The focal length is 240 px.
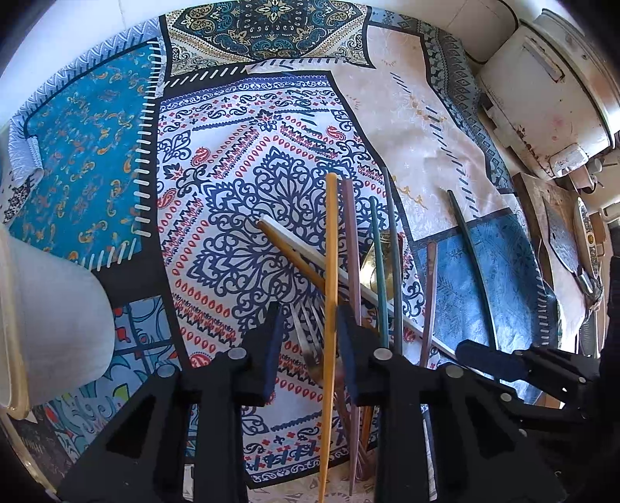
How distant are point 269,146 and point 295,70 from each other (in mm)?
107

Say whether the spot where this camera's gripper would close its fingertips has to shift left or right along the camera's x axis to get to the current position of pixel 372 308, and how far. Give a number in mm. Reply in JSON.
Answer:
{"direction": "right", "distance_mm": 42}

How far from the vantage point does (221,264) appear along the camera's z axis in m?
0.139

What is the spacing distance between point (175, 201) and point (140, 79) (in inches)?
7.05

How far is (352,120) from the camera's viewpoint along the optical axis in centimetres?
19.0

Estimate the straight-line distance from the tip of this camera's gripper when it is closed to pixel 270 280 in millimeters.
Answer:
31

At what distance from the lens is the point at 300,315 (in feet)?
0.467

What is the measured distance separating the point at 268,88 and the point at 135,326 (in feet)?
0.725

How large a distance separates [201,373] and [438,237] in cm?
19.1

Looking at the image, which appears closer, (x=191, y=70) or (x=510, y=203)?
(x=191, y=70)

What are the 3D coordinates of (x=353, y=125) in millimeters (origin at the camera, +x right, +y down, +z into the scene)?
(38, -110, 189)

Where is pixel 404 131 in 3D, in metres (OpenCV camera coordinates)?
(0.092, -0.116, 0.202)

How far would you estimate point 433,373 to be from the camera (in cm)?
6.7

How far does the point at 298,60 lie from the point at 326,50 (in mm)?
60

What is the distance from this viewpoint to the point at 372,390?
65mm

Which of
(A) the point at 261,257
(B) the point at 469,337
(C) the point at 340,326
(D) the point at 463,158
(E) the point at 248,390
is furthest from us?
(D) the point at 463,158

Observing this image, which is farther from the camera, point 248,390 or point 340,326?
point 340,326

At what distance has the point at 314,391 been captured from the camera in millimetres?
132

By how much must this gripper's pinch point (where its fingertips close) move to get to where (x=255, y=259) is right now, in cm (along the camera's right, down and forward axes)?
(-3.3, -2.9, 1.4)

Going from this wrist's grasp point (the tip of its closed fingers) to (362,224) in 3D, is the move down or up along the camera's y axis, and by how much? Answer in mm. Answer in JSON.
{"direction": "up", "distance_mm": 52}

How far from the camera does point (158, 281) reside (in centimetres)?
12.7

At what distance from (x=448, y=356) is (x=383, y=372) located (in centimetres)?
13.3

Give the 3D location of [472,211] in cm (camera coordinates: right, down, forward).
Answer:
(16.3, -3.9, 19.9)

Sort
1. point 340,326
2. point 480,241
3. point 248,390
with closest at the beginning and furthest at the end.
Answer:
point 248,390
point 340,326
point 480,241

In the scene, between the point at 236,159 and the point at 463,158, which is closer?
the point at 236,159

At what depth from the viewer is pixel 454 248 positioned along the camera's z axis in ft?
0.598

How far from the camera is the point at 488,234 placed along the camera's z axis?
200mm
